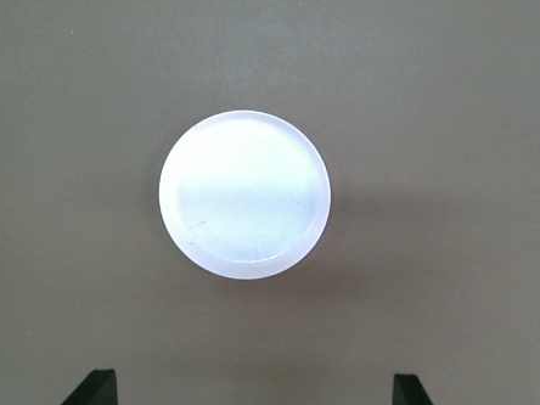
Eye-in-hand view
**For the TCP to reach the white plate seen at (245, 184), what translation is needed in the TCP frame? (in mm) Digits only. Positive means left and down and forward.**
[+35, -50, +365]

